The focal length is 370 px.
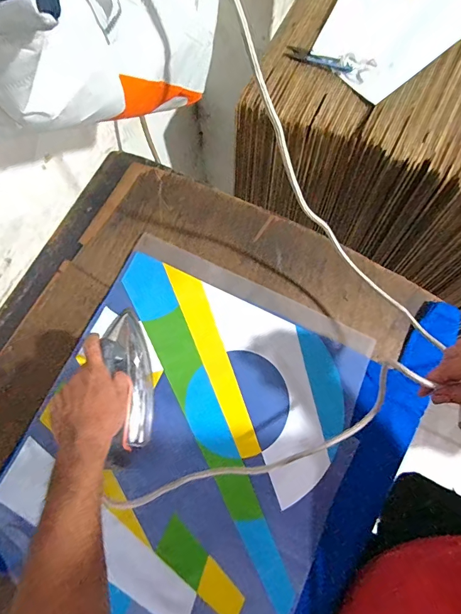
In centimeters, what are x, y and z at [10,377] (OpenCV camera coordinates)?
(-34.2, 10.9, 58.2)

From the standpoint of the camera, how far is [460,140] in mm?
622

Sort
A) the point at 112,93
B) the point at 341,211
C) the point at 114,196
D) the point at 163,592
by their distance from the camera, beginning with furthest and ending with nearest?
the point at 341,211
the point at 114,196
the point at 163,592
the point at 112,93

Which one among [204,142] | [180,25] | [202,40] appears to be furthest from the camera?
[204,142]

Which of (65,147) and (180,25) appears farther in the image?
(65,147)

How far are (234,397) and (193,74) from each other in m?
0.420

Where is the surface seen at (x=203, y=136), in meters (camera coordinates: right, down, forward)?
(-0.073, -0.464, 1.019)

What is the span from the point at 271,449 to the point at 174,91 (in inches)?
18.56

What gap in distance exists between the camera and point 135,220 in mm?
641

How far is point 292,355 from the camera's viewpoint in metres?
0.580

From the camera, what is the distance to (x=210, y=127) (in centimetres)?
98.2

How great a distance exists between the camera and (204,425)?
21.87 inches

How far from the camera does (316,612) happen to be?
504 mm

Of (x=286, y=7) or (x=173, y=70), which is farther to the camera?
(x=286, y=7)

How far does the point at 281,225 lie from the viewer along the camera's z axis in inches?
24.53

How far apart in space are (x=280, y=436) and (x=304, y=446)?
0.122 feet

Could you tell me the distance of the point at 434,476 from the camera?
51.16 inches

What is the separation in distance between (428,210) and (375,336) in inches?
11.86

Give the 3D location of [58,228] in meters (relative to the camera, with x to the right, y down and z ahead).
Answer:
(-0.295, -0.134, 0.642)

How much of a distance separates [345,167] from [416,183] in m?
0.127

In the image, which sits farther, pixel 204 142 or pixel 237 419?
pixel 204 142

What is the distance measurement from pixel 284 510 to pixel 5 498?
0.400 m

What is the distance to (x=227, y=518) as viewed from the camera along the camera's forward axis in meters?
0.528
